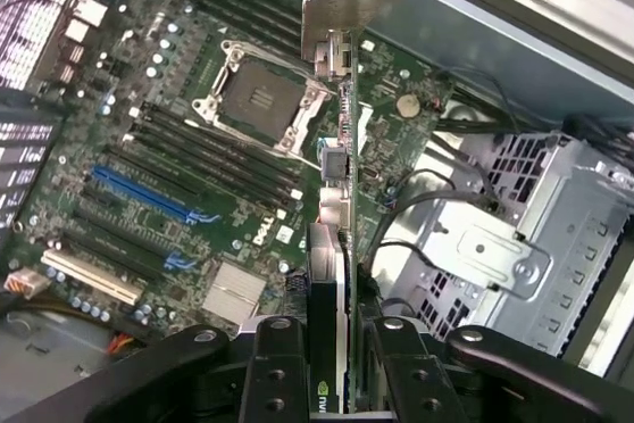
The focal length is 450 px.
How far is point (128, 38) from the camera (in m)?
0.374
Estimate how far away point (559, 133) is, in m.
0.322
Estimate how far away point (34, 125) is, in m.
0.339
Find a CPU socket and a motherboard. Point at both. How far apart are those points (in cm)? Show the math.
CPU socket: at (263, 99), depth ≈ 37.8 cm
Motherboard: at (172, 206), depth ≈ 37.3 cm
Offset in the image plane ≈ 11.7 cm
Depth offset = 37.8 - 37.3 = 0.5 cm
Straight-line distance = √(offset in the image plane² + depth offset²) = √(11.7² + 0.5²) = 11.7 cm
